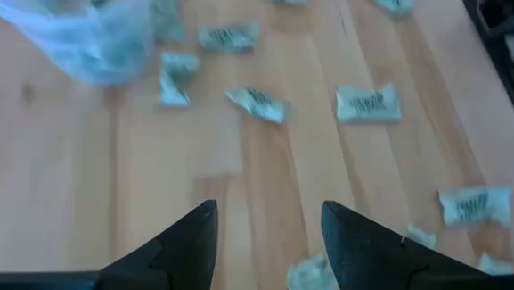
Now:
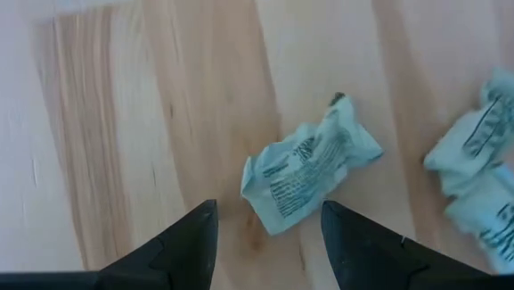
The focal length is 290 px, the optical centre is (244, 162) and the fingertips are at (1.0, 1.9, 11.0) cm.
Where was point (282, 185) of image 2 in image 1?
[309, 285]
